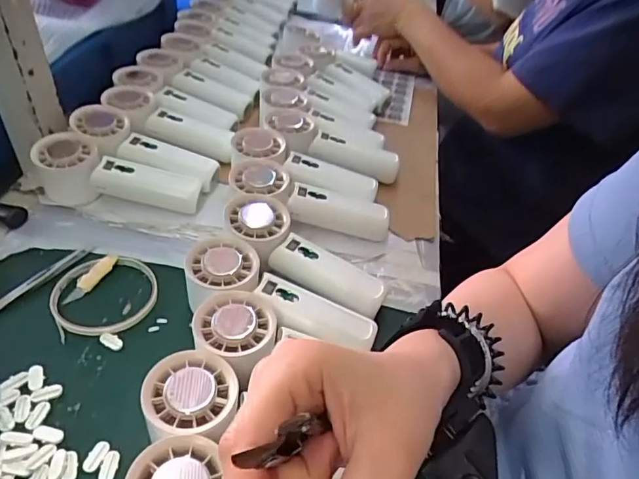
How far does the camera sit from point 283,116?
56.0 centimetres

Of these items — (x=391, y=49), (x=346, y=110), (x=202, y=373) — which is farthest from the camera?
(x=391, y=49)

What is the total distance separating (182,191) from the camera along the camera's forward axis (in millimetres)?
492

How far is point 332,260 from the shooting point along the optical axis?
1.405 ft

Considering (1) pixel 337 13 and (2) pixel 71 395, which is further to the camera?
(1) pixel 337 13

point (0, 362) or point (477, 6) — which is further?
point (477, 6)

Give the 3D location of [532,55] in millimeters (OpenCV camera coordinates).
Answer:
(280, -241, 646)

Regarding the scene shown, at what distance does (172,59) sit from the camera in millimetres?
651

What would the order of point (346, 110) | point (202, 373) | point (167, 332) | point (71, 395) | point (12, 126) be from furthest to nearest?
point (346, 110)
point (12, 126)
point (167, 332)
point (71, 395)
point (202, 373)

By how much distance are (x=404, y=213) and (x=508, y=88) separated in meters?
0.253

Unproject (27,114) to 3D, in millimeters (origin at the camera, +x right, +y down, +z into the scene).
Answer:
(-282, -120, 474)

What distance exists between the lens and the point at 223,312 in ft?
1.148

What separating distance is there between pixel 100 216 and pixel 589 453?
0.443 meters

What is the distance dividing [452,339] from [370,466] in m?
0.112

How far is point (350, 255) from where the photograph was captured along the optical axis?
1.571 feet

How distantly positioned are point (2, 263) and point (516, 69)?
2.089 feet

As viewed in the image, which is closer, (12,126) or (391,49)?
(12,126)

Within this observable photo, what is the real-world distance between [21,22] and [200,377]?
0.353 metres

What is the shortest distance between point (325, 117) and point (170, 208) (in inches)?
8.69

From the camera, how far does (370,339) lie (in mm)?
375

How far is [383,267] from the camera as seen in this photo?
47.4 centimetres

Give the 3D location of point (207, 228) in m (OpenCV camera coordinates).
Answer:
(-0.110, -0.011, 0.485)

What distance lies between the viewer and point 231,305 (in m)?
0.357
